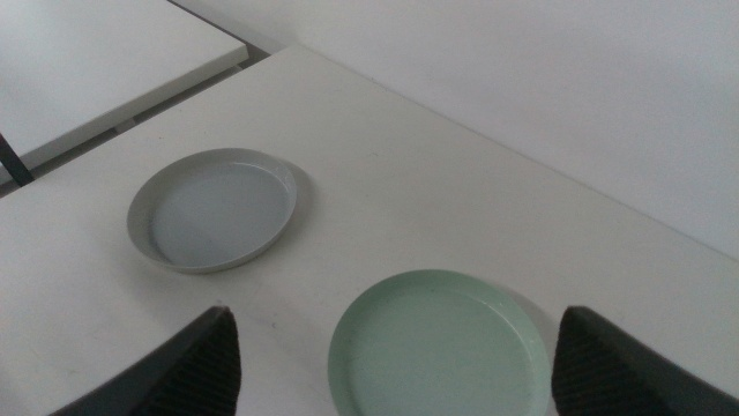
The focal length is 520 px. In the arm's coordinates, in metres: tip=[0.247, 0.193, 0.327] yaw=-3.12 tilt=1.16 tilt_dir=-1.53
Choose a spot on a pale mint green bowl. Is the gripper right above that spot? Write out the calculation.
Pale mint green bowl: pixel (437, 353)
Spot straight below the gripper: below the picture
Gap right in the picture ≈ 0.043 m
Gap up in the picture ≈ 0.191 m
Picture right, in the arm's axes = (cos(yaw), sin(yaw)) = (cos(-3.12), sin(-3.12)) = (-1.000, -0.022)
Picture up, in the arm's axes = (-sin(yaw), cos(yaw)) = (0.022, -1.000)
Move = gap right × picture right + gap up × picture up = 0.043 × (-1.000, -0.022) + 0.191 × (0.022, -1.000) = (-0.039, -0.192) m
Goal = tip + move = (0.247, 0.193) + (-0.039, -0.192) = (0.208, 0.001) m
Distance to move = √((-0.039)² + (-0.192)²) = 0.196 m
Lined up (within 0.02 m)? 0.196 ≥ 0.02, so no
